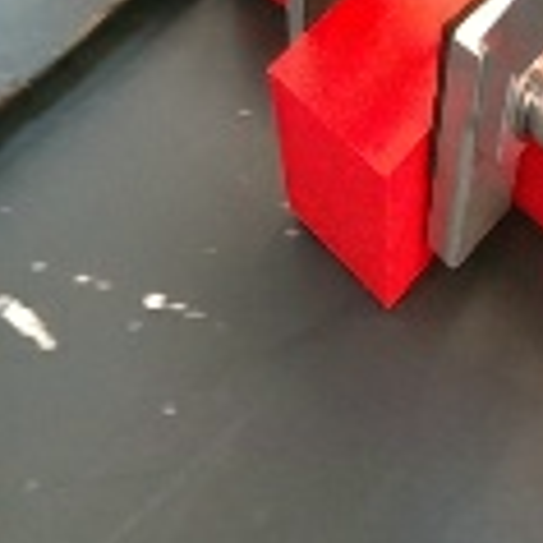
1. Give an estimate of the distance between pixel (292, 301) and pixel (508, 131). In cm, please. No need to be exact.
Close to 5 cm.
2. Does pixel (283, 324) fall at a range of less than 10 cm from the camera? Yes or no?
No
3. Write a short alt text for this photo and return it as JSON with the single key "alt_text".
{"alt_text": "A red block beside a metal plate above a dark grey surface with pale marks"}
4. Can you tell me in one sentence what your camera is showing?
It shows a bright red, sharp-edged block next to a silver metal plate at the upper right, with a dark grey surface marked by white scuffs filling most of the view.
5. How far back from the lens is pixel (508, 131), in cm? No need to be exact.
Close to 12 cm.
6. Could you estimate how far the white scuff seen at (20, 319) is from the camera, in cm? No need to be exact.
Somewhere near 16 cm.
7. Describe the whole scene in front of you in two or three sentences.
A dark grey, smooth-looking surface fills most of the view, with white and pale grey marks scattered mainly on its left side. At the upper right is a red angular block beside a shiny metal plate, with part of a metal fastener at the right edge. A dark edge crosses the upper left corner, with a blue-grey area beyond it.
